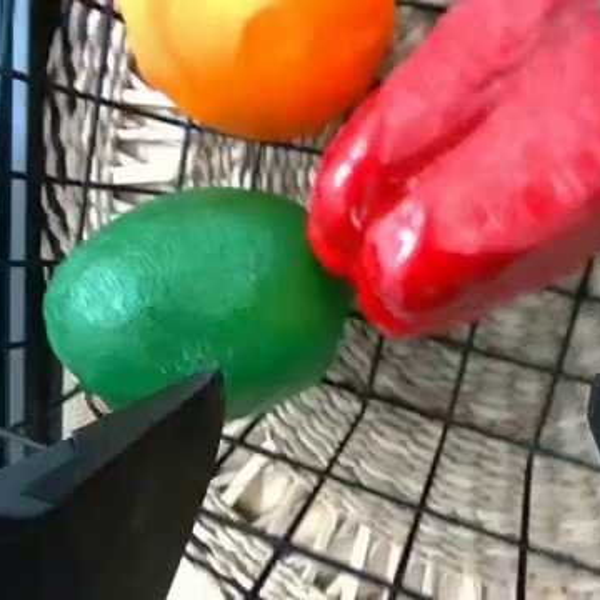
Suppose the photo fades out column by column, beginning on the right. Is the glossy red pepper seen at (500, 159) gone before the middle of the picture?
Yes
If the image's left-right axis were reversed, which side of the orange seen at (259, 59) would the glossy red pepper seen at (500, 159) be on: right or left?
Left
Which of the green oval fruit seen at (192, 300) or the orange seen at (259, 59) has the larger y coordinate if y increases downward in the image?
The green oval fruit
